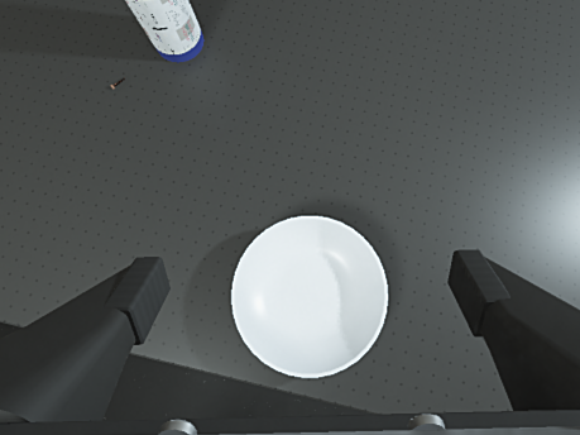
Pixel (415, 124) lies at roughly 16.4 inches from the camera.
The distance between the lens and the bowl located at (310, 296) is 14.9 inches.
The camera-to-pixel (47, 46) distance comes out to 18.4 inches.
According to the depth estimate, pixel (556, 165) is 15.5 inches from the camera.
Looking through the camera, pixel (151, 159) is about 16.8 inches away.
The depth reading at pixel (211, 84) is 17.4 inches.
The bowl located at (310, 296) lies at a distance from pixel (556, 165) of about 12.6 inches.
